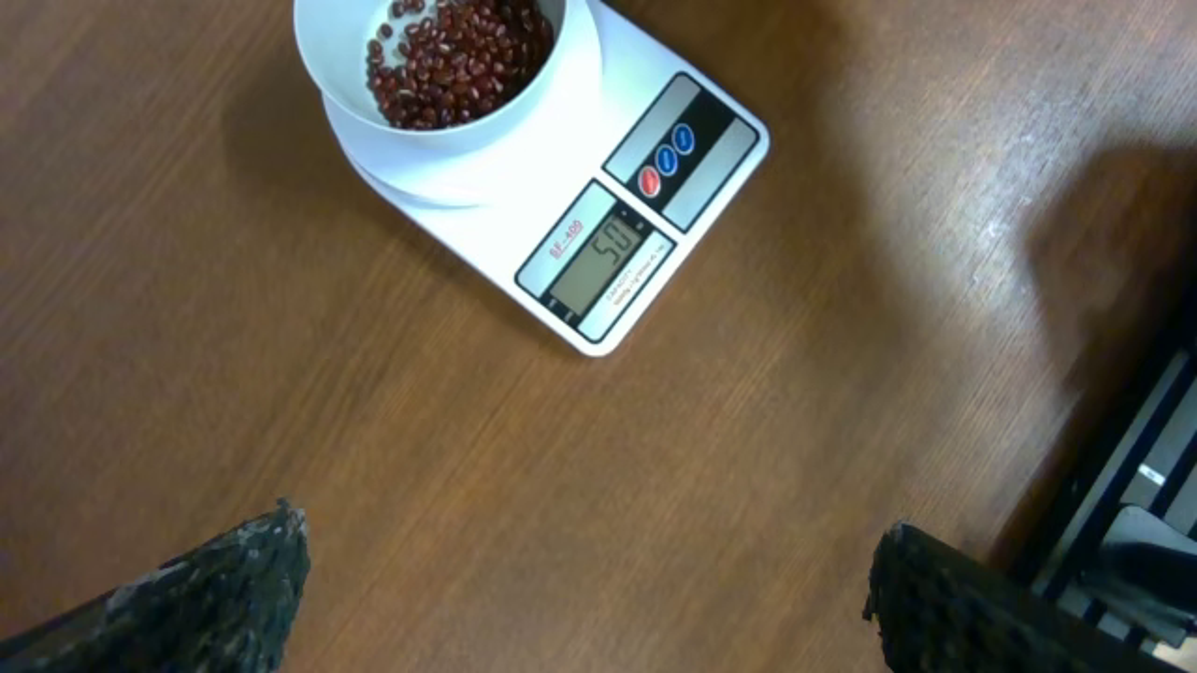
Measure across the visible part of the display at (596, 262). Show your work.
Real size: about 5.2 cm
Edge pixels: (564, 303), (628, 225)
Size in pixels = sqrt((628 - 564)^2 + (303 - 225)^2) = 101 px
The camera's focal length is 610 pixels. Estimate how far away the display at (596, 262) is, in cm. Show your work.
Distance from the camera = focal length * real size / size in pixels = 610 * 5.2 / 101 = 31.4 cm
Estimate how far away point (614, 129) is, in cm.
31.5
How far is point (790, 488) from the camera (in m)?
0.313
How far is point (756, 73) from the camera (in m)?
0.339
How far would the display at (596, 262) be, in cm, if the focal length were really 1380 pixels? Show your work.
Distance from the camera = focal length * real size / size in pixels = 1380 * 5.2 / 101 = 71.0 cm
